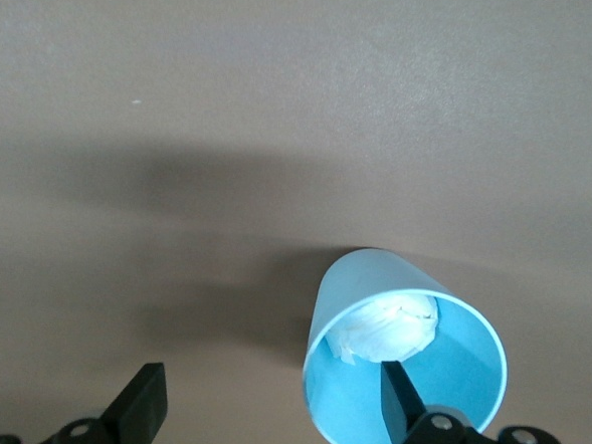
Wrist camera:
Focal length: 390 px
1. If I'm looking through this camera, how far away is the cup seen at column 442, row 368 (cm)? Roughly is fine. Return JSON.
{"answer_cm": 17}
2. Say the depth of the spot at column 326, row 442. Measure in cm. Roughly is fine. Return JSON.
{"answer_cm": 24}
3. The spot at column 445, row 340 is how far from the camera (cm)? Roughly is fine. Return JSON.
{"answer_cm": 17}
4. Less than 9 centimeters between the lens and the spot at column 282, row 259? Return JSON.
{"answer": false}
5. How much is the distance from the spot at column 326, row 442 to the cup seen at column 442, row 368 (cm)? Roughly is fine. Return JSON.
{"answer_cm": 11}
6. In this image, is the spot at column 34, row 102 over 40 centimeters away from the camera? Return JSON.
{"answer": false}
